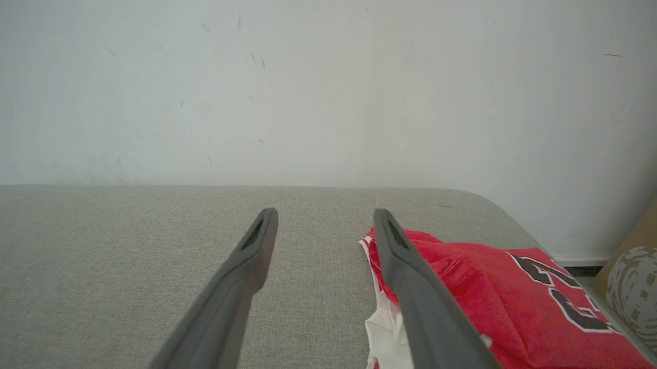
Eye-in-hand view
1. How far back from the lens is pixel (493, 58)?
17.6 inches
2. Length of the straight line joining pixel (381, 157) and pixel (461, 133)?
6.6 inches
3. Check whether the distance from the camera to pixel (515, 246) exceeds 20 inches. True or false?
False
4. Along the viewing direction, how far away is pixel (410, 20)?
16.8 inches
5. Give an estimate of the distance between pixel (410, 20) and pixel (493, 58).
6.6 inches
6. Could you work out the distance between pixel (113, 22) and pixel (515, 246)?
29.6 inches
